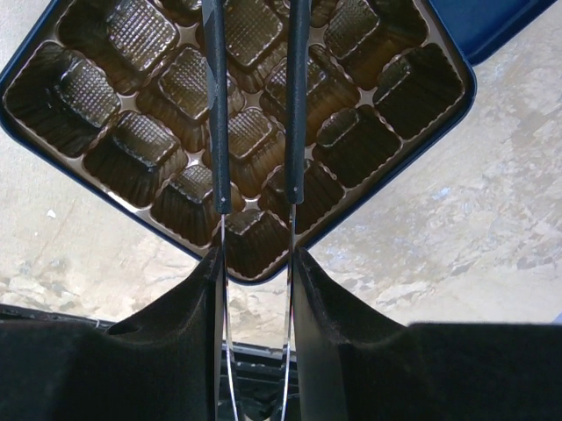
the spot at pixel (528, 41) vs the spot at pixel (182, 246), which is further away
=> spot at pixel (528, 41)
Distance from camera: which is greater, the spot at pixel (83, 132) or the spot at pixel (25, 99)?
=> spot at pixel (83, 132)
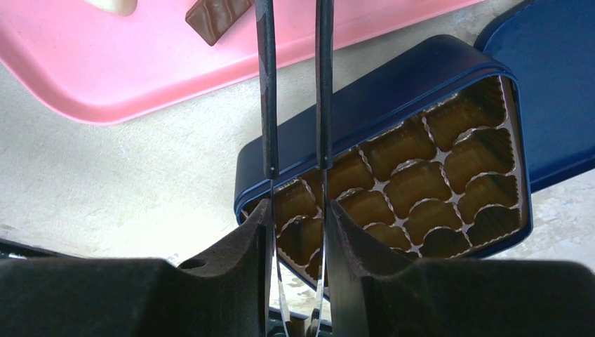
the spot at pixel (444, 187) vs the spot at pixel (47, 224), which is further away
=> spot at pixel (47, 224)
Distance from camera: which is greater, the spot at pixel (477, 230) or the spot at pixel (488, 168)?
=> spot at pixel (477, 230)
